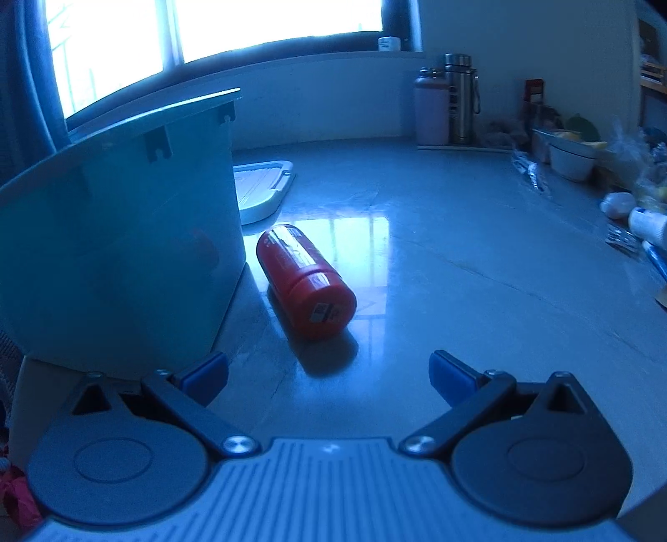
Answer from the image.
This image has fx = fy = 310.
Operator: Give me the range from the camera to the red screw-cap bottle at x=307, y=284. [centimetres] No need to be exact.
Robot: about 21 centimetres
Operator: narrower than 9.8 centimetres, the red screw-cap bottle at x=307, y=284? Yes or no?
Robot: yes
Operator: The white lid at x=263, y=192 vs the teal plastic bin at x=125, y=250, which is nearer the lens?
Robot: the teal plastic bin
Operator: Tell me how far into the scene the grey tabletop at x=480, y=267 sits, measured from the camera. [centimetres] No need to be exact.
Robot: about 28 centimetres
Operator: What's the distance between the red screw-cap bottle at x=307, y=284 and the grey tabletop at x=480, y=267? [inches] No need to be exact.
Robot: about 7 inches
